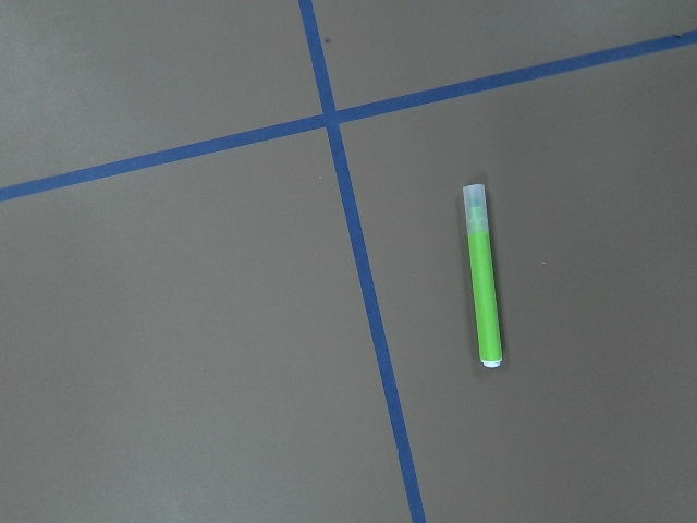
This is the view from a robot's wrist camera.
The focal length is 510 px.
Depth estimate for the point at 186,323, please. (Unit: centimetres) 39.4 cm.
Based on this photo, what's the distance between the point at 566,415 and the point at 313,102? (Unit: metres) 0.307 m.
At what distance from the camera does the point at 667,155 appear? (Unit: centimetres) 37.9 cm.
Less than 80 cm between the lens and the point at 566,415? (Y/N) Y.
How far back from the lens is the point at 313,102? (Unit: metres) 0.389 m.
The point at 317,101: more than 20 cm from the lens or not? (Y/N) Y.
